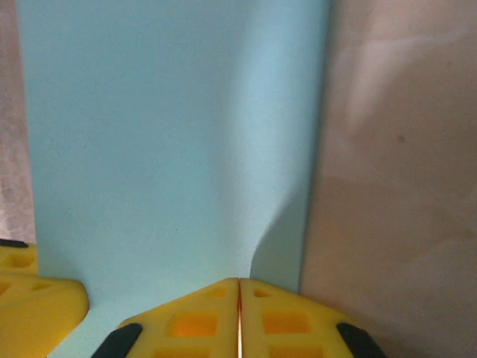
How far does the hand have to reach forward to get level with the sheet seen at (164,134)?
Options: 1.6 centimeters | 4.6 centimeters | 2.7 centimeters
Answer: 2.7 centimeters
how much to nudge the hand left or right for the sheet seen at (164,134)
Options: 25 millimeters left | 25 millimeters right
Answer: 25 millimeters left
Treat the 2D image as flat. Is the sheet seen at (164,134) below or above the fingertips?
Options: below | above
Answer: above
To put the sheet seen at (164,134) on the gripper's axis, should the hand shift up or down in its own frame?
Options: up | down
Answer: up
